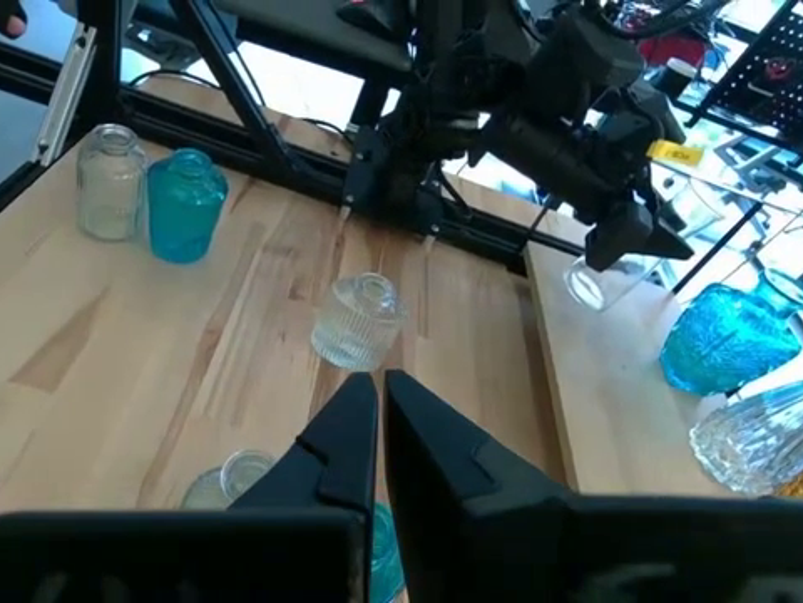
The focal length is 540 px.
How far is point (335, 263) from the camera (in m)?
0.58
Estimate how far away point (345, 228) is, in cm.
63.3
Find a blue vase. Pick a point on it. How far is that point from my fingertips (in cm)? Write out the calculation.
Where the fingertips would meet: at (380, 395), depth ≈ 10.9 cm
Blue vase: at (730, 342), depth ≈ 47.3 cm
Forward = object depth − fingertip depth = 47.3 − 10.9 = 36.4 cm
Right of the fingertips ≈ 34.4 cm
Down from the fingertips ≈ 1.6 cm
Distance = √(forward² + right² + down²) = √(36.4² + 34.4² + 1.6²) = 50.1 cm
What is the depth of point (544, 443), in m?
0.49
